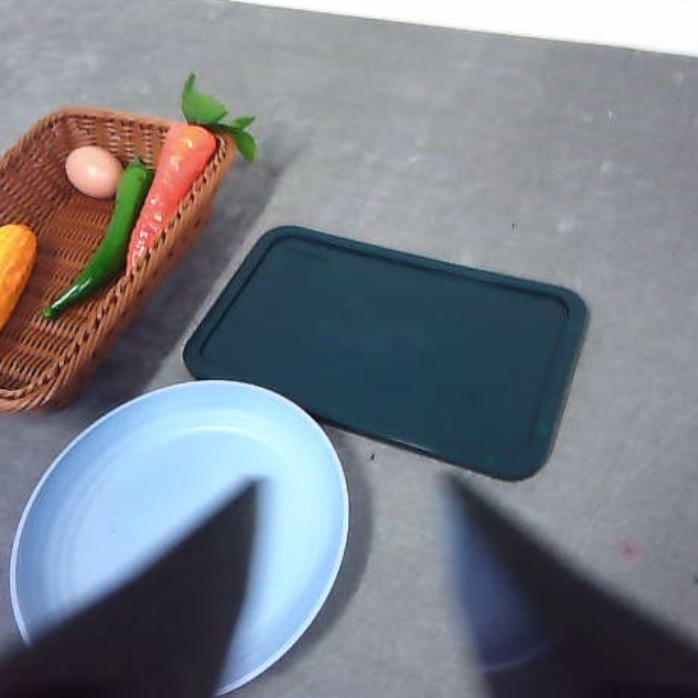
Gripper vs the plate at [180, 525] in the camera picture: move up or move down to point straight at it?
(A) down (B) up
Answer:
(A) down
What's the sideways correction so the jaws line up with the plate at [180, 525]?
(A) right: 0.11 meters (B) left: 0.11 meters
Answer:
(B) left: 0.11 meters
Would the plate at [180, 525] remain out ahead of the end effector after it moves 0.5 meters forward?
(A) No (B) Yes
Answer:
(A) No
